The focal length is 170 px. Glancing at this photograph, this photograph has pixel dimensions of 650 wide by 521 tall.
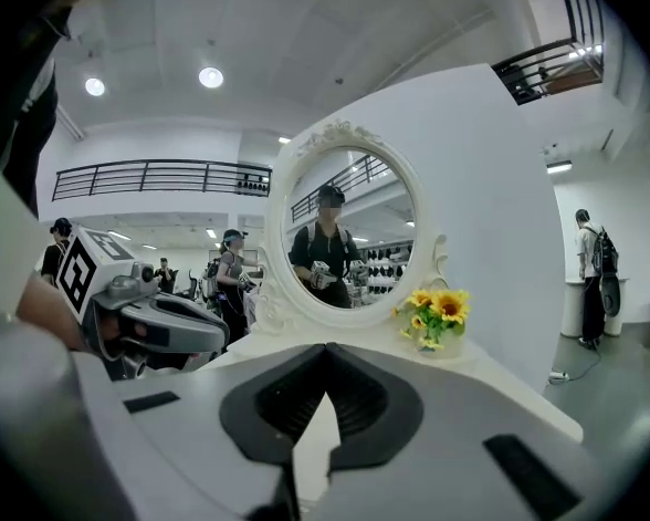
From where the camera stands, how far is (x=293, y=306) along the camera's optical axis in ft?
1.69

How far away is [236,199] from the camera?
373.1cm

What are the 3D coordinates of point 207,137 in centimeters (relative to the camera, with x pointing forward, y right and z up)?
(312.1, -296.2, 308.9)

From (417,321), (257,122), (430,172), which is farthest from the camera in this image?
(257,122)

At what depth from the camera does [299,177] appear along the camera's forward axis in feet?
1.79

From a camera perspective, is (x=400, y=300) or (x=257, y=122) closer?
(x=400, y=300)

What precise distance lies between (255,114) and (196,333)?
492.7 centimetres

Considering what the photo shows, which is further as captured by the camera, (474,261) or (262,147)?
(262,147)

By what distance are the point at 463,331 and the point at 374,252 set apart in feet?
1.05

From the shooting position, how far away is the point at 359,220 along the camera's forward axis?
52.9 cm

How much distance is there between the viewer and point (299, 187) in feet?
1.80

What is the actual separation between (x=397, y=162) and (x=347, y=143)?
0.18 metres

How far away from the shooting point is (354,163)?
20.72 inches

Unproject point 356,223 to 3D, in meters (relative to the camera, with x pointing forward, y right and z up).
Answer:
(0.531, 0.102, 0.119)

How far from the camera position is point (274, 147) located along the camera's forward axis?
3.85m

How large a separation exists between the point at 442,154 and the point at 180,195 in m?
4.78

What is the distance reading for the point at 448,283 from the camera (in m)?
0.41

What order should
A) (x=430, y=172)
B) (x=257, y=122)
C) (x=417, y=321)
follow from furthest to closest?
(x=257, y=122)
(x=430, y=172)
(x=417, y=321)

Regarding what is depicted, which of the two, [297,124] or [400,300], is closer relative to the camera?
[400,300]

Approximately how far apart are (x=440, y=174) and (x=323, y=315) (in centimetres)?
57.5

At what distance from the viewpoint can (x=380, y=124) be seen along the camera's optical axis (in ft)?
1.51

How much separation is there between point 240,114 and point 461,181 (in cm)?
483.1

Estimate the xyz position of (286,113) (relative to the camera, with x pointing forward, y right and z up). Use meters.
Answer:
(3.308, -0.952, 3.656)
